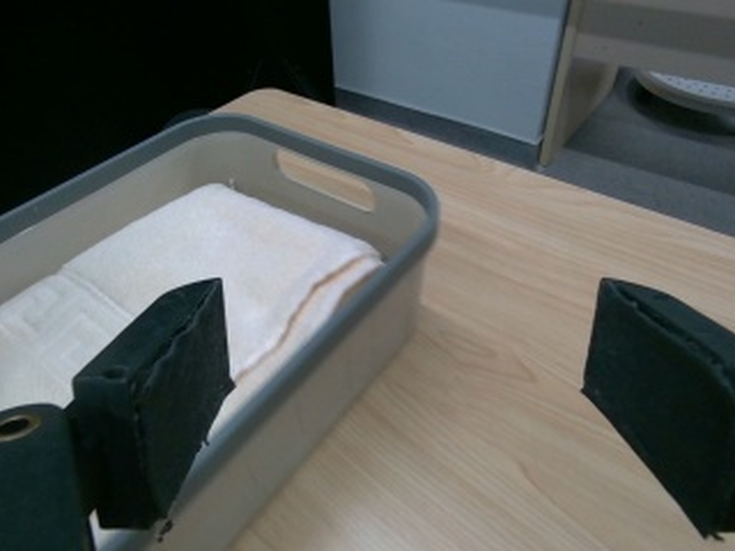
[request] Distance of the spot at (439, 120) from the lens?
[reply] About 150.0 centimeters
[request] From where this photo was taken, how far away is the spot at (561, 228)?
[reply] About 36.5 centimeters
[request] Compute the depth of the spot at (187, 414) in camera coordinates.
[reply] About 7.7 centimeters
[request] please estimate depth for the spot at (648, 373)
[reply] About 7.9 centimeters
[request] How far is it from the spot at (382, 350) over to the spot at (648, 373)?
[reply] About 19.0 centimeters
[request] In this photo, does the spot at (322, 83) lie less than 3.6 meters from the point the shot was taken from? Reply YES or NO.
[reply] YES
